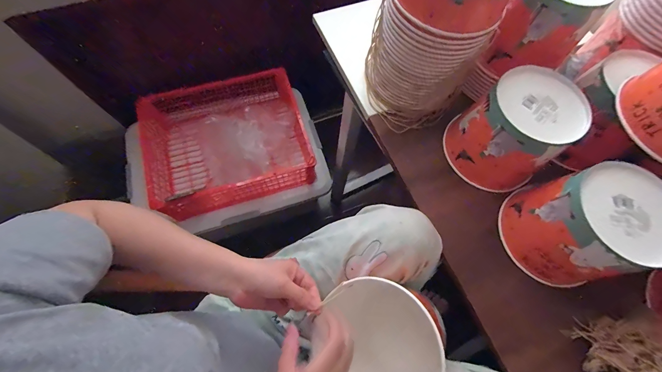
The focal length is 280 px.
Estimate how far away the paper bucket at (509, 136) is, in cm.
44.3
